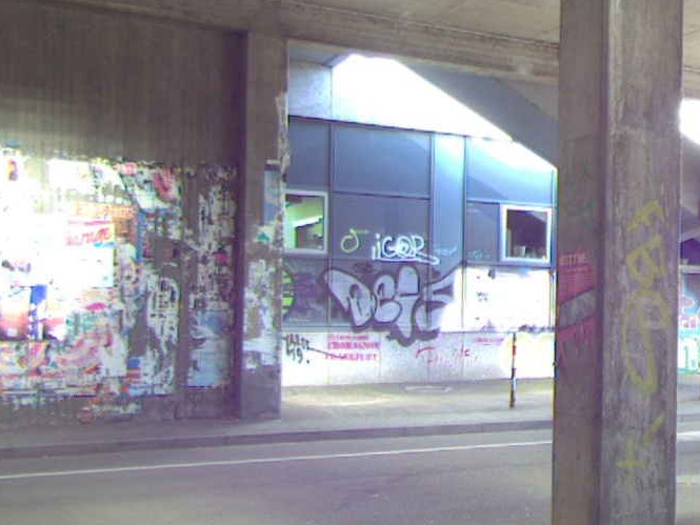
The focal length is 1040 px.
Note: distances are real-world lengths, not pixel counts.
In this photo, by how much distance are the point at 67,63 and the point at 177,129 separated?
1286 millimetres

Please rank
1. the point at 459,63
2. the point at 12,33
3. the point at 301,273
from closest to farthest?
the point at 12,33
the point at 459,63
the point at 301,273

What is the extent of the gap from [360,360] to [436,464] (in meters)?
7.97

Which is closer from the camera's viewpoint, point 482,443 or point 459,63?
point 482,443

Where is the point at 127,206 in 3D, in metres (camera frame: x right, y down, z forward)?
(-2.40, -0.60, 12.71)

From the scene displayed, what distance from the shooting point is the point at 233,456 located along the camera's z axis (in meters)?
10.2

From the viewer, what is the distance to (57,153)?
1250 cm

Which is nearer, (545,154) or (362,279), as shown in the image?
(545,154)

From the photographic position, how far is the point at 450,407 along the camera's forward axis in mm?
13555

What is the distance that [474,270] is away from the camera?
17.8 metres

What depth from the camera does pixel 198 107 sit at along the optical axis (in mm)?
12924

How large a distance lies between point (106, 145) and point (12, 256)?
1.51 metres

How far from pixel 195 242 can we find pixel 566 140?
8.12 meters

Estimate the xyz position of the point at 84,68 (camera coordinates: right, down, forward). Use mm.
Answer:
(-2815, -2050, 12609)

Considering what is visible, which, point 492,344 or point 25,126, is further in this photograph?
point 492,344

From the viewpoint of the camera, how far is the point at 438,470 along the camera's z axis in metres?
8.83

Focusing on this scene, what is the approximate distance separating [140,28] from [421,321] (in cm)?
678

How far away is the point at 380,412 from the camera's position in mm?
12868

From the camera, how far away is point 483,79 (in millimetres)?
14851

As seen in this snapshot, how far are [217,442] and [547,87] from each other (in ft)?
22.2

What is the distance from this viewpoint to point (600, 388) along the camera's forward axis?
5.06m

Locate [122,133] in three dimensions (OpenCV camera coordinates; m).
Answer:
(-2.46, -1.40, 12.74)

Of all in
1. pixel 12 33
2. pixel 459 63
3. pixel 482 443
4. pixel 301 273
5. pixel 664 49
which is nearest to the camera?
pixel 664 49
